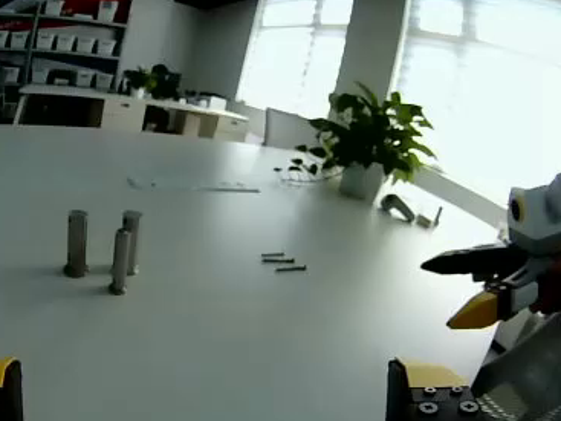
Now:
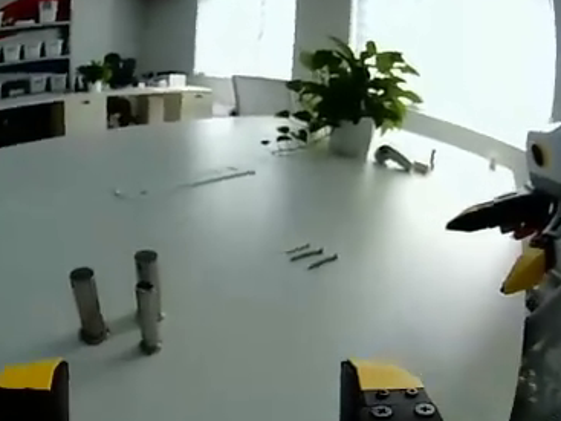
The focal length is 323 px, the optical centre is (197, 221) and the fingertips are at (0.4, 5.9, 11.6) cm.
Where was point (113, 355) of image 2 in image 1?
[86, 287]
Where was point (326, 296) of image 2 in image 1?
[285, 297]
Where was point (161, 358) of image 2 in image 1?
[124, 301]
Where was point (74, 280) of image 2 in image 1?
[70, 221]
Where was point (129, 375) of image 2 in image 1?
[94, 307]
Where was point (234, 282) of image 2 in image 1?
[207, 266]
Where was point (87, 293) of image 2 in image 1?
[79, 234]
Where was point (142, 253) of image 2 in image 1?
[130, 212]
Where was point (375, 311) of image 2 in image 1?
[329, 321]
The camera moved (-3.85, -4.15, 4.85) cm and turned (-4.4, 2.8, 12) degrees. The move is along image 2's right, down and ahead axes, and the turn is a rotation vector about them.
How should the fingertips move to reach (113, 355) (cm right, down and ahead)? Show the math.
Match in image 1: (86, 287)
Lens distortion: too large to triangulate
Estimated depth ≈ 23.7 cm
Right of the camera ≈ -6.7 cm
Down from the camera ≈ 10.7 cm
Offset = (right, down, depth) - fingertips = (-6.7, 10.7, 23.7) - (0.4, 5.9, 11.6) = (-7.1, 4.8, 12.1) cm
Would closing now pinch that exact spot? no
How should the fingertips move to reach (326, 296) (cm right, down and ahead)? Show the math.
Match in image 1: (285, 297)
Lens distortion: too large to triangulate
Estimated depth ≈ 31.2 cm
Right of the camera ≈ 13.4 cm
Down from the camera ≈ 7.7 cm
Offset = (right, down, depth) - fingertips = (13.4, 7.7, 31.2) - (0.4, 5.9, 11.6) = (13.0, 1.8, 19.6) cm
Would closing now pinch that exact spot? no
